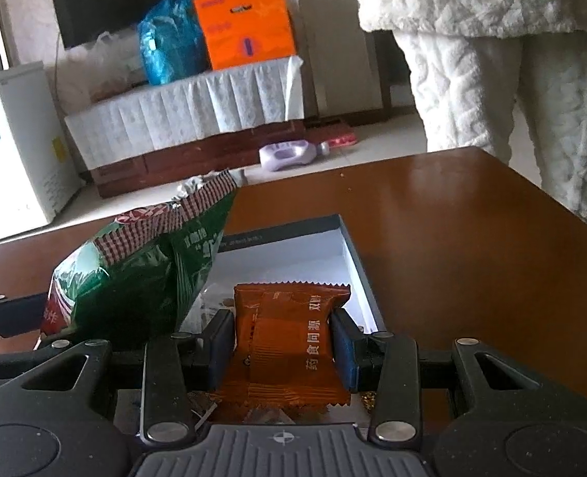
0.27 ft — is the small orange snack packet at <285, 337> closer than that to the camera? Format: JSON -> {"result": false}
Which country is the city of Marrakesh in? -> Marrakesh is in Morocco.
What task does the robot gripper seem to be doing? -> picking up or placing a packet
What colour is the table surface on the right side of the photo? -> The table surface is dark brown.
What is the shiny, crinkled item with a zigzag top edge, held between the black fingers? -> a sealed packet
